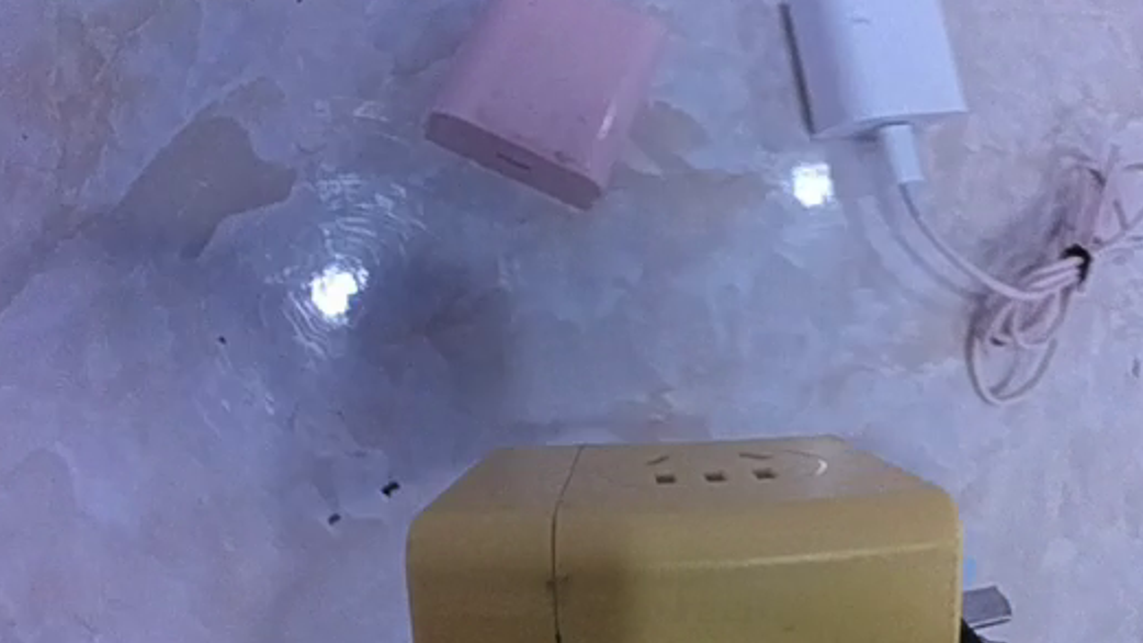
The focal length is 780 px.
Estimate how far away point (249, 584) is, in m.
0.151
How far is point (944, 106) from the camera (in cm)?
19.9
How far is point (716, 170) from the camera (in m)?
0.202
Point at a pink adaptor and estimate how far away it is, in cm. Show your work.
Location: (549, 77)
Opposite edges: (472, 28), (639, 105)
Apparent size = sqrt((639 - 472)^2 + (105 - 28)^2) = 184 px
True size ≈ 4.1 cm
Distance = focal length * true size / apparent size = 780 * 4.1 / 184 = 17.4 cm
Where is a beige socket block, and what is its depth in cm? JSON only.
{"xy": [705, 619], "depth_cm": 7.2}
